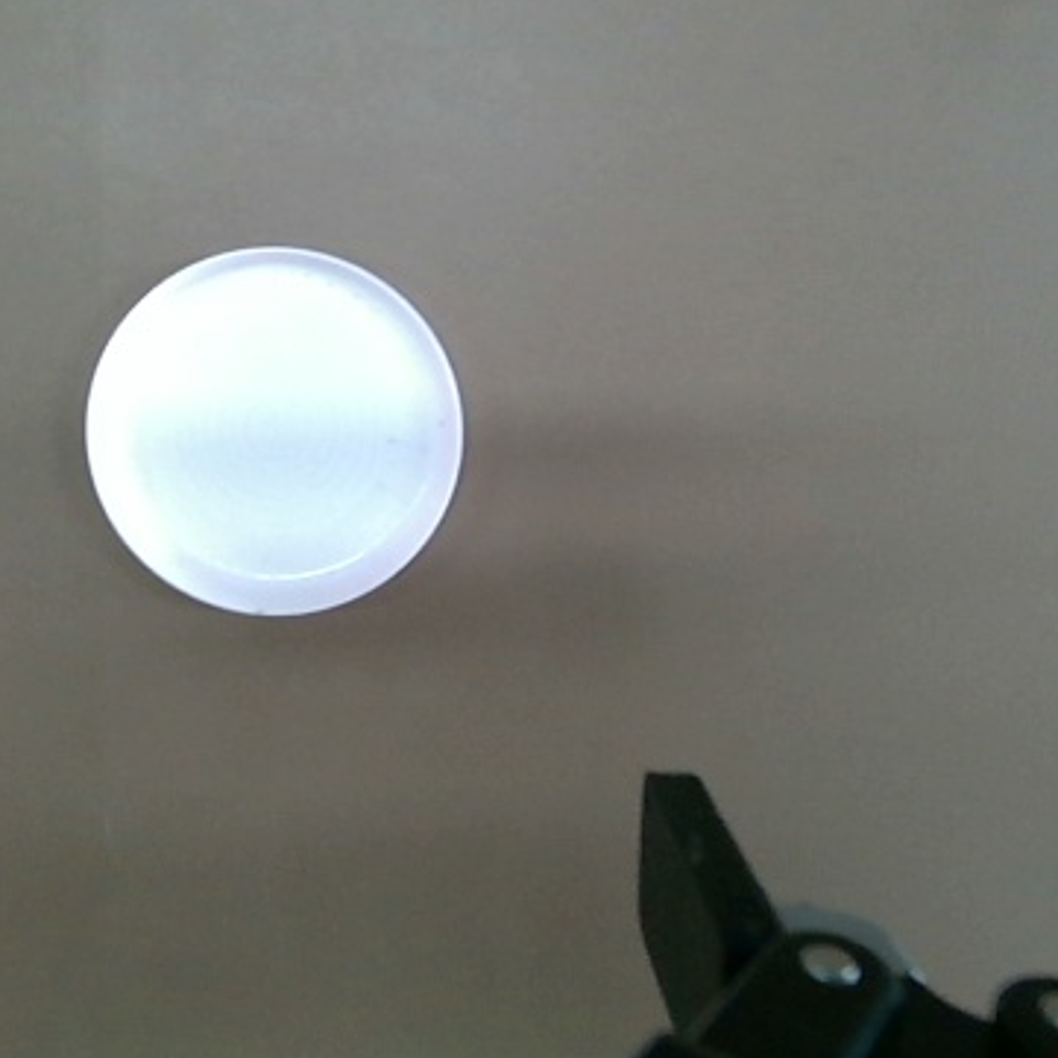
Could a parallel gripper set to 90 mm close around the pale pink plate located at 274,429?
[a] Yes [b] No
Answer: b
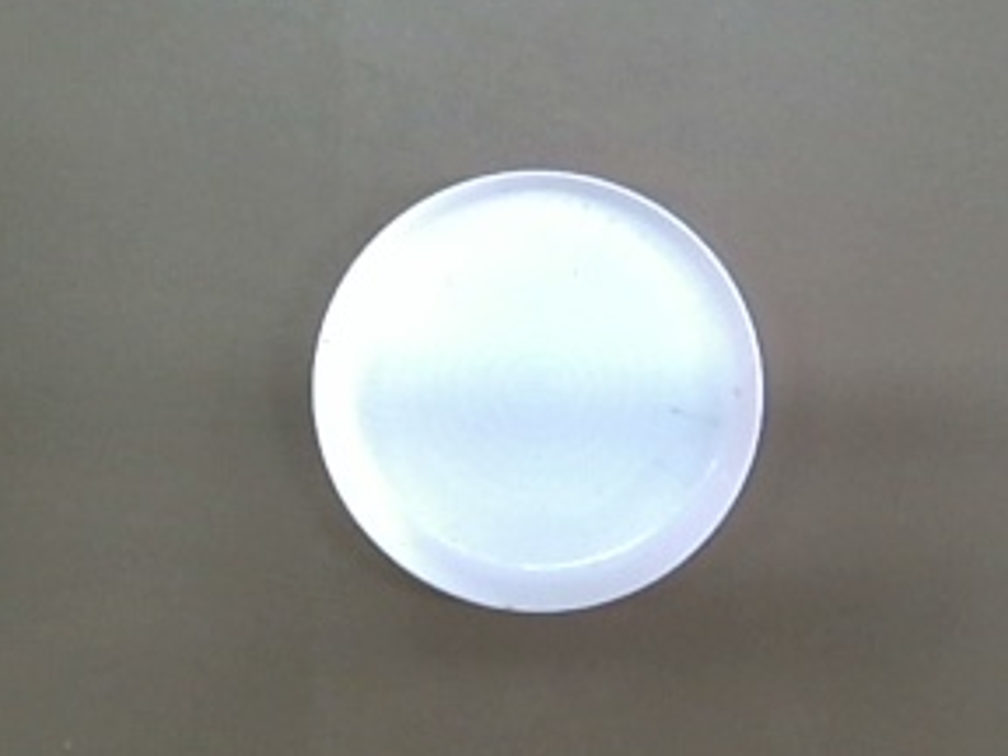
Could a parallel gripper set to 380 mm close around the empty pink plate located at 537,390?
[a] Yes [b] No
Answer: a
